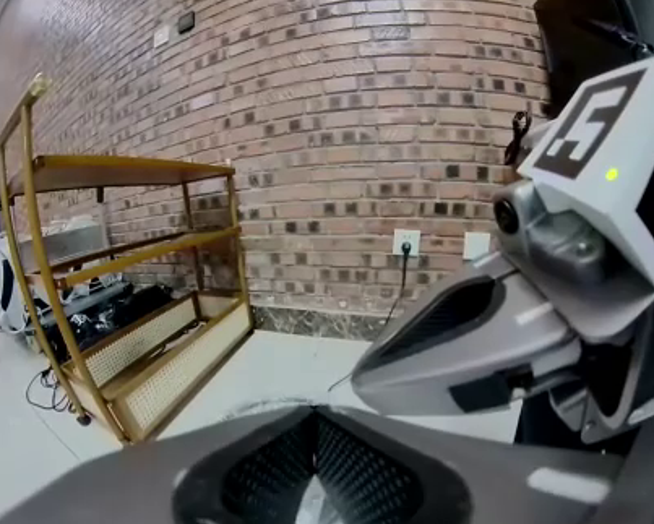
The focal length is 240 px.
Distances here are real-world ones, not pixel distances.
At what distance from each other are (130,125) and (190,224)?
672mm

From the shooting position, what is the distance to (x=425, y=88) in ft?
2.280

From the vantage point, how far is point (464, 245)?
2.574 ft

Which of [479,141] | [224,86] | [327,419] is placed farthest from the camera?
[224,86]

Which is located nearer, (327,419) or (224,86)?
(327,419)

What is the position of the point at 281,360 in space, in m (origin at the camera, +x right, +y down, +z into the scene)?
(-0.158, 0.349, 0.806)

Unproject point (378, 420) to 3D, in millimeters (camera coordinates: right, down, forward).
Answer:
(22, 63, 85)

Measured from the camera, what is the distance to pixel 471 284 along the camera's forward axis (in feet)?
0.413

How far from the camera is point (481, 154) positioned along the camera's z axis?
0.708 metres

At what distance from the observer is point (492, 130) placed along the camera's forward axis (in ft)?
2.232

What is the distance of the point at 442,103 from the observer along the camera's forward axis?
69.6 centimetres

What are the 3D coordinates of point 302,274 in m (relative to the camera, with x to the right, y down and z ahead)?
(-0.093, 0.049, 0.934)

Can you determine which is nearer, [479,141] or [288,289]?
[479,141]

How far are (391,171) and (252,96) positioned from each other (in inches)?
22.78

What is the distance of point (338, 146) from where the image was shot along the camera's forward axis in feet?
2.623

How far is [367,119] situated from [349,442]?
877 mm

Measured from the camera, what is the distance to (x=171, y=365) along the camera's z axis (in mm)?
529

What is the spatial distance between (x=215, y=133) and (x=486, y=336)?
3.546 ft

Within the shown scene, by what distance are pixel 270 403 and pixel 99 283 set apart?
1.362 metres

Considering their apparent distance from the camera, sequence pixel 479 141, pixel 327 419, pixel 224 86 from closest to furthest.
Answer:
pixel 327 419 < pixel 479 141 < pixel 224 86

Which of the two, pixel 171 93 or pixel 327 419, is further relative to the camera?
pixel 171 93

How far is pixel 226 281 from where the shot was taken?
101.8cm

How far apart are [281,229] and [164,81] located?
0.898m
